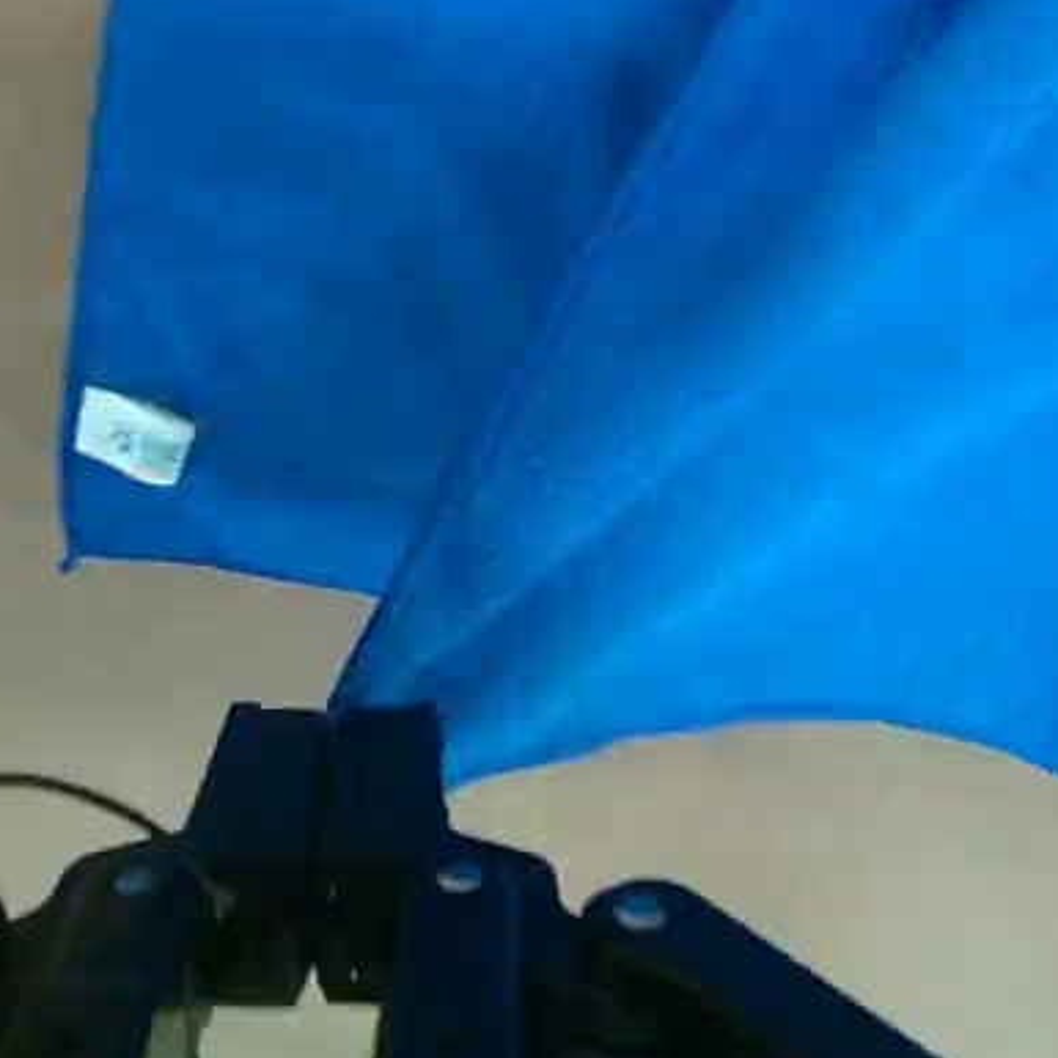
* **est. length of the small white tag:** 34 mm
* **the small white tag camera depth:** 318 mm
